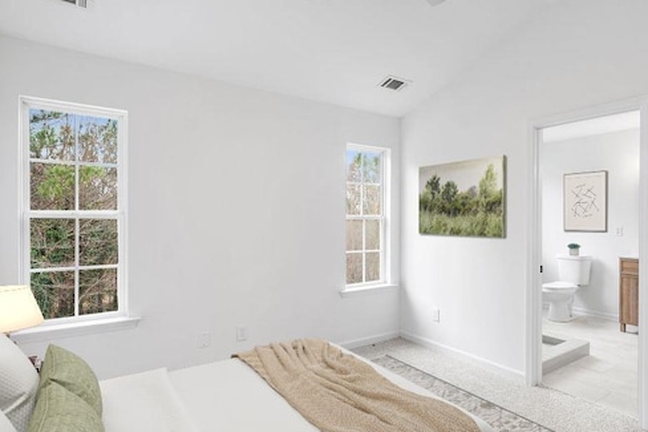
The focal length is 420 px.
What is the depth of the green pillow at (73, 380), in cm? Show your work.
Opposite edges: (38, 372), (102, 401)
True size ≈ 27.6 cm
Size in pixels = sqrt((102 - 38)^2 + (401 - 372)^2) = 70 px
Depth = focal length * true size / size in pixels = 420 * 27.6 / 70 = 165.6 cm
